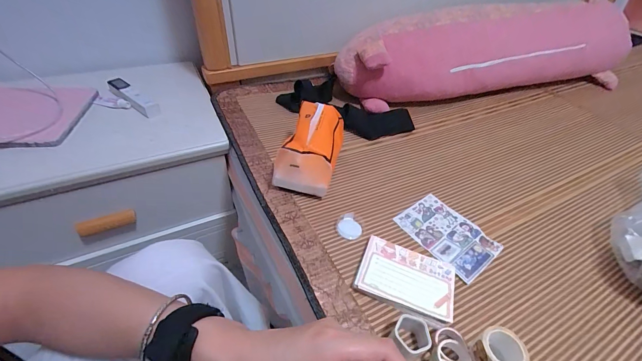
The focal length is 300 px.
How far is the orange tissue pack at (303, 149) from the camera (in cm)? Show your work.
Endpoints: (325, 104), (296, 192)
Real size: about 15.4 cm
Size in the image = sqrt((325 - 296)^2 + (192 - 104)^2) = 93 px
Depth = focal length * real size / size in the image = 300 * 15.4 / 93 = 49.7 cm
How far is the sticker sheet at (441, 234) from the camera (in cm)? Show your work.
Endpoints: (412, 204), (486, 267)
Real size: about 15.0 cm
Size in the image = sqrt((486 - 412)^2 + (267 - 204)^2) = 97 px
Depth = focal length * real size / size in the image = 300 * 15.0 / 97 = 46.4 cm
